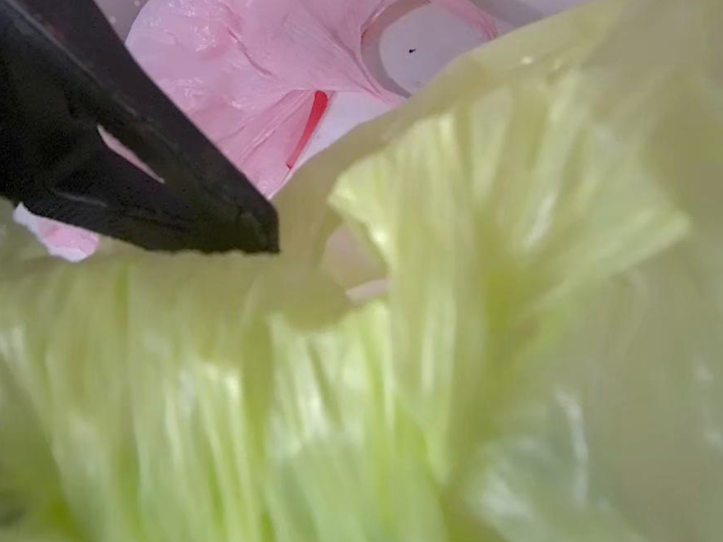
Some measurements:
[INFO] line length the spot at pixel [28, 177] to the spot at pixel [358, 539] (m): 0.103
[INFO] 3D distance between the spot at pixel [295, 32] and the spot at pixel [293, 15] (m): 0.019
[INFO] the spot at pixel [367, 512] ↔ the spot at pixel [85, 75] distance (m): 0.077
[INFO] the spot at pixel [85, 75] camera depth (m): 0.088
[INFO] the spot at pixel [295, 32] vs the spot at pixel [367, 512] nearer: spot at pixel [367, 512]
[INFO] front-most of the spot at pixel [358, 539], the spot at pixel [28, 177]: spot at pixel [358, 539]
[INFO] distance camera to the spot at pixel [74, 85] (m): 0.090
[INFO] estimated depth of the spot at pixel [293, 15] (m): 0.435
